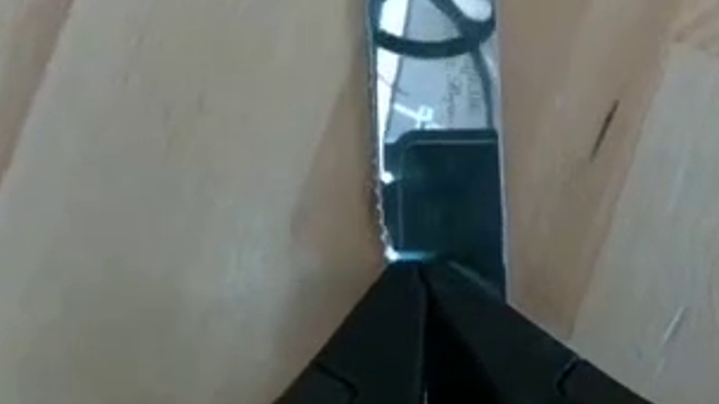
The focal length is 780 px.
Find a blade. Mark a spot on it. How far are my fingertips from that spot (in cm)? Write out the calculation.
Where the fingertips would meet: pixel (437, 304), depth ≈ 10.9 cm
Blade: pixel (437, 93), depth ≈ 11.1 cm
Ahead = object depth - fingertip depth = 11.1 - 10.9 = 0.2 cm
Right of the fingertips ≈ 0.0 cm
Down from the fingertips ≈ -3.0 cm
Total distance = √(ahead² + right² + down²) = √(0.2² + 0.0² + (-3.0)²) = 3.0 cm
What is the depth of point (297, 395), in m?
0.068
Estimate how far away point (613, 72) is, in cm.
11.2
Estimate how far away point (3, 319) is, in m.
0.114
